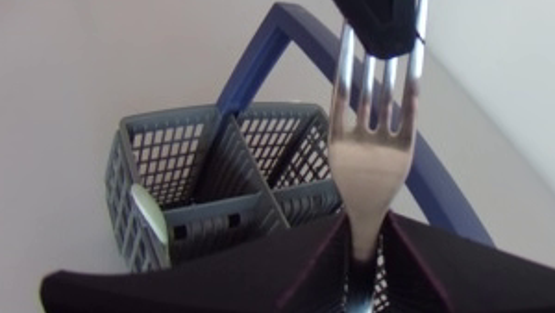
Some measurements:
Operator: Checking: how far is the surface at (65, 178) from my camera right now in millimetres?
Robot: 319 millimeters.
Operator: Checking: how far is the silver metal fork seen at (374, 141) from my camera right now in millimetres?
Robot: 106 millimeters.
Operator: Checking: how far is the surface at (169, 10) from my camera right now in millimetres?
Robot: 510 millimeters.
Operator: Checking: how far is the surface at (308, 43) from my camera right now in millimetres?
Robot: 187 millimeters.
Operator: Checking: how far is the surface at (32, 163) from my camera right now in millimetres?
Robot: 312 millimeters.
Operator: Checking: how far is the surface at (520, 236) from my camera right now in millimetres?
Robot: 497 millimeters.
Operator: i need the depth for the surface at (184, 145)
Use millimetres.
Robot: Looks like 280 millimeters.
